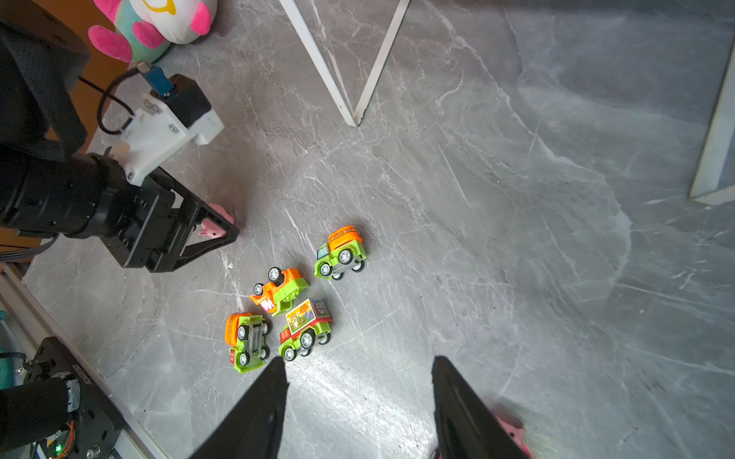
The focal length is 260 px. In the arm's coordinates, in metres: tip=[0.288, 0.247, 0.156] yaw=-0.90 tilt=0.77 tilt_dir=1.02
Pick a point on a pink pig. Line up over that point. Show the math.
Pink pig: pixel (210, 230)
Where the gripper would land: (413, 327)
Offset right in the image ~ -0.211 m
Offset up in the image ~ 0.088 m
Image right, in the arm's axes = (cos(yaw), sin(yaw)) = (cos(-0.90), sin(-0.90)) = (0.622, -0.783)
Image up, in the arm's axes = (-sin(yaw), cos(yaw)) = (0.783, 0.622)
Move = offset right * image right + offset up * image up = -0.211 * (0.622, -0.783) + 0.088 * (0.783, 0.622) = (-0.062, 0.220) m
Target = tip + move = (0.288, 0.247) + (-0.062, 0.220) = (0.226, 0.467) m
Distance to move = sqrt((-0.062)**2 + 0.220**2) = 0.229 m
Lined up before the move (within 0.02 m)? 0.229 >= 0.02, so no
